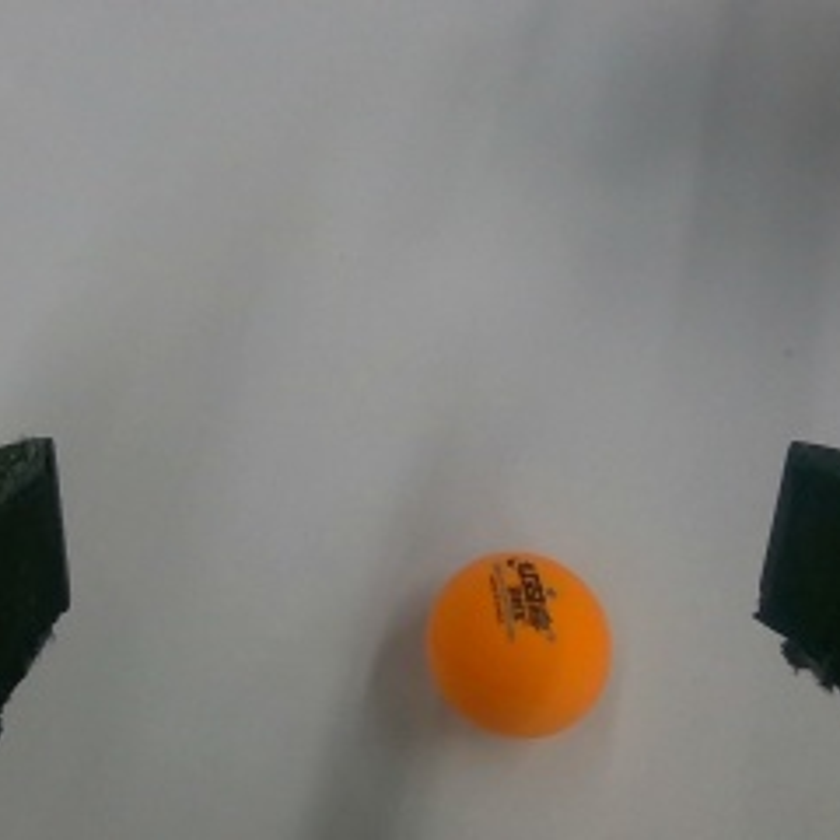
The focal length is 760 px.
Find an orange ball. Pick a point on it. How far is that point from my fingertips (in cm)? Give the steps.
Where the fingertips would meet: at (411, 470), depth ≈ 11.4 cm
Orange ball: at (519, 628), depth ≈ 15.3 cm
Forward = object depth − fingertip depth = 15.3 − 11.4 = 3.9 cm
Right of the fingertips ≈ 2.5 cm
Down from the fingertips ≈ 3.4 cm
Straight-line distance = √(forward² + right² + down²) = √(3.9² + 2.5² + 3.4²) = 5.7 cm
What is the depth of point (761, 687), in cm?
18.5
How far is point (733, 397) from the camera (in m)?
0.216
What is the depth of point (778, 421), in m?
0.213
